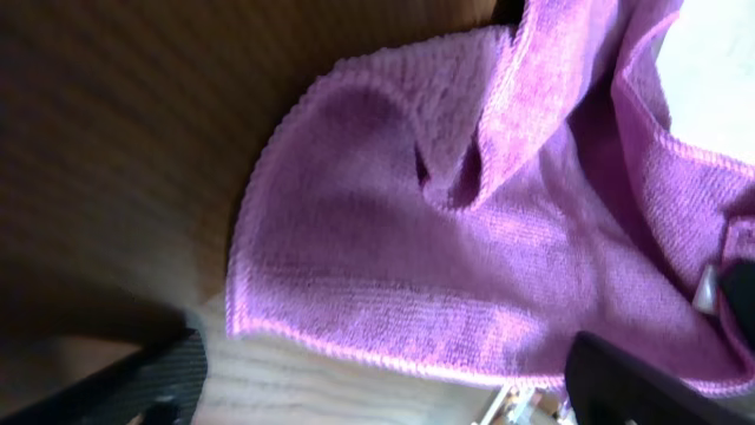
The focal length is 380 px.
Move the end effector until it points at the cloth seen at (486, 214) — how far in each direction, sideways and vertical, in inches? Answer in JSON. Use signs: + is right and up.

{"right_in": 1.7, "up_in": 0.2}

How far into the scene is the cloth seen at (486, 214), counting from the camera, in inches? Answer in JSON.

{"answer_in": 6.0}

